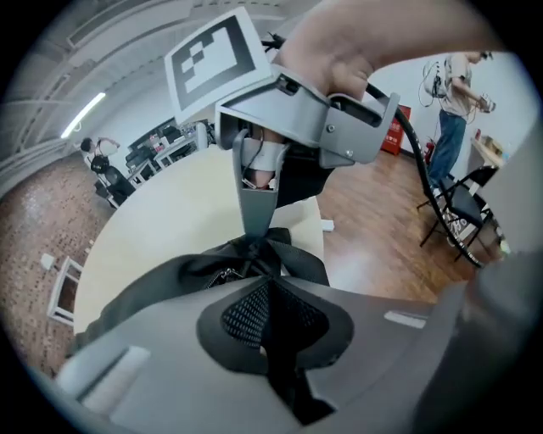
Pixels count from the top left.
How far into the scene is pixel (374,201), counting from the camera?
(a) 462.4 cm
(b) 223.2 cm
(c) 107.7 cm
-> (c) 107.7 cm
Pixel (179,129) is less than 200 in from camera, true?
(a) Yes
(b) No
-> (a) Yes
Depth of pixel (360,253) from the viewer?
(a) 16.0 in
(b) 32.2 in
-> (b) 32.2 in
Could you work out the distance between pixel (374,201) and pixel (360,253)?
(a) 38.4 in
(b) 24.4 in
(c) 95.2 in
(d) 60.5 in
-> (b) 24.4 in
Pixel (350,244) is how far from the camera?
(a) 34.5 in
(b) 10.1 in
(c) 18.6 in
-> (a) 34.5 in
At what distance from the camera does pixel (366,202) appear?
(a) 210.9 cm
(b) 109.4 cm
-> (b) 109.4 cm
